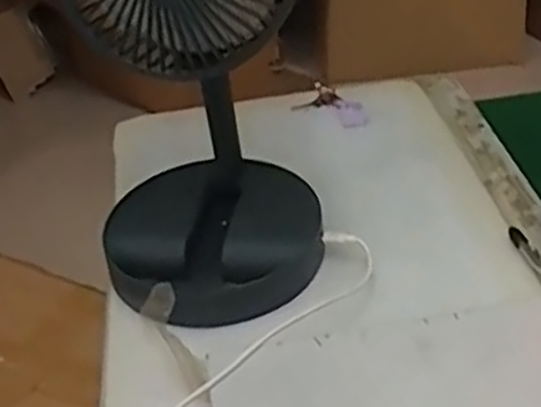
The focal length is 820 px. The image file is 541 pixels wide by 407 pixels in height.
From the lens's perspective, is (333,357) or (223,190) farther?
(223,190)

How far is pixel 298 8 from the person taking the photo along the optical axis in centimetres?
238.3

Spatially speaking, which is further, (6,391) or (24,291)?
(24,291)

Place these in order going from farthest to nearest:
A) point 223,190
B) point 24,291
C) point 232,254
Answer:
point 24,291
point 223,190
point 232,254

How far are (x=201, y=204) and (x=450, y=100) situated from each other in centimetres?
28.8

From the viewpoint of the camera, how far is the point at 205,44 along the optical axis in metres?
0.537

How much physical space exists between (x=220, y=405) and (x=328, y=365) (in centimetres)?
6.9

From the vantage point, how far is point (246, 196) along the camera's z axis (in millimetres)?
647

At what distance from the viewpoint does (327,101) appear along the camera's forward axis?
0.788 meters

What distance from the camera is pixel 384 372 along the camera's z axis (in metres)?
0.484

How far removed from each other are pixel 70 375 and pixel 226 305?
0.343 metres

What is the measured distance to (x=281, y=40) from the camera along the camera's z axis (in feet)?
8.030

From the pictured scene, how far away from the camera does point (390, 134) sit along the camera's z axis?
0.726m

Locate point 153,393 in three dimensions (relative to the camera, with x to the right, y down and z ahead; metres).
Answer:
(-0.071, 0.115, 0.495)

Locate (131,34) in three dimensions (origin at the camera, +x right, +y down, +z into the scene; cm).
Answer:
(-9.4, -11.5, 54.6)

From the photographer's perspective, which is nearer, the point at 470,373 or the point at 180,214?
the point at 470,373

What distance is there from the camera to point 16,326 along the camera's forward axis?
863 mm

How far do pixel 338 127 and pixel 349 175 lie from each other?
7.5 cm

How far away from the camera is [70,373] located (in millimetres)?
828

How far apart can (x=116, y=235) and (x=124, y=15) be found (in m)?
0.161

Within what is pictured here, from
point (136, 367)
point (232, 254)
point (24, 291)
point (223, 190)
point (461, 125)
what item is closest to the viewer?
point (136, 367)

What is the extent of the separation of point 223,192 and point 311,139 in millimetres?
108

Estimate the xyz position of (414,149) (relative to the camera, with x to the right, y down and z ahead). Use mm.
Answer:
(125, -47, 711)
